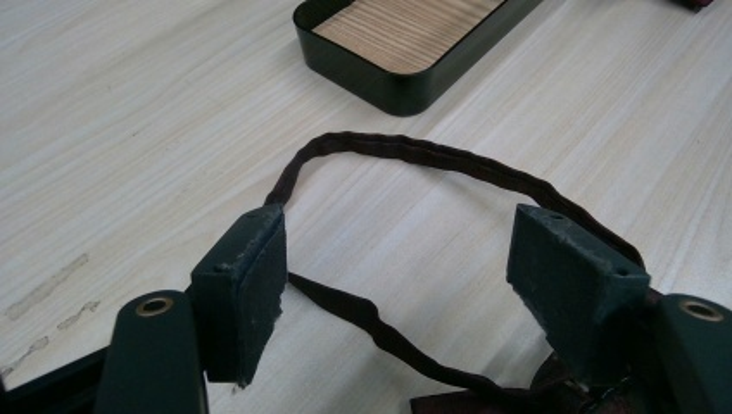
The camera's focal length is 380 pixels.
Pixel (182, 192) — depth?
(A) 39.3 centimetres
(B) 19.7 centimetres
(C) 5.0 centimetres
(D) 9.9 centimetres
B
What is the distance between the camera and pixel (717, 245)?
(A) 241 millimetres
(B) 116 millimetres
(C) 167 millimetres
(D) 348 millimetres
C
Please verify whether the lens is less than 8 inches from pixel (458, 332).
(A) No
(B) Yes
B
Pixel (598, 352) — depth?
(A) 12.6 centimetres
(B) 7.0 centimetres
B
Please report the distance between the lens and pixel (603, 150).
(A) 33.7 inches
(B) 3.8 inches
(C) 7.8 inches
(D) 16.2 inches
C
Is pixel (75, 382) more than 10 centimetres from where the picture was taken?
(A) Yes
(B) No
B
